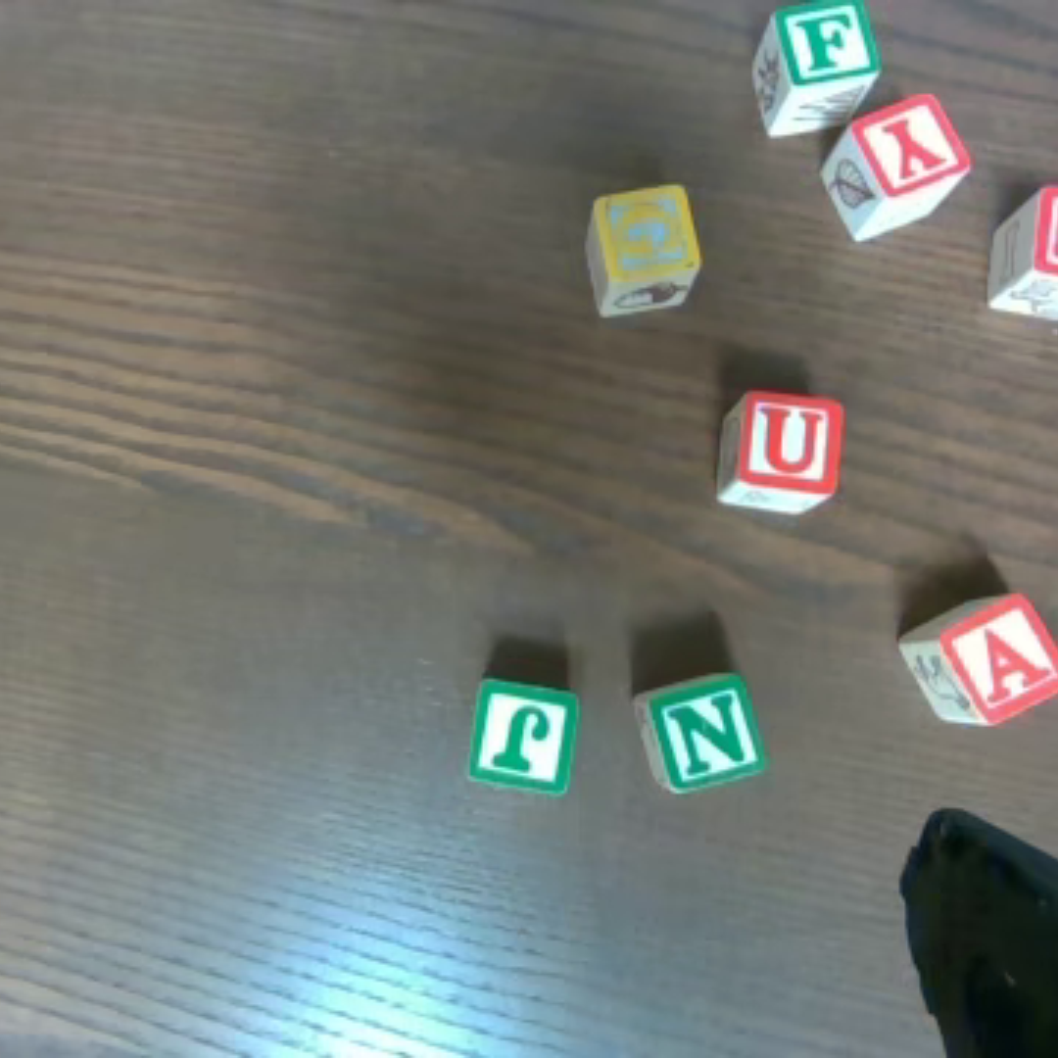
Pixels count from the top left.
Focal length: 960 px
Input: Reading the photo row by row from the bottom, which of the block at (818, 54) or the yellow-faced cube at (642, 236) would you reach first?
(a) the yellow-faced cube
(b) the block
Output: a
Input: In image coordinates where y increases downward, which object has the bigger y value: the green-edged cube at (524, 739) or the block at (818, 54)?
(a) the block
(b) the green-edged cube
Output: b
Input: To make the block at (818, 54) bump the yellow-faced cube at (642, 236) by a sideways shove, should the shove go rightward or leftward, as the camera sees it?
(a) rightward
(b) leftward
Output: b
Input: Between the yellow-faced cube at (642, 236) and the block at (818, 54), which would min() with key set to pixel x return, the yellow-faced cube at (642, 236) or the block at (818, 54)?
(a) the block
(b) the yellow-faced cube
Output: b
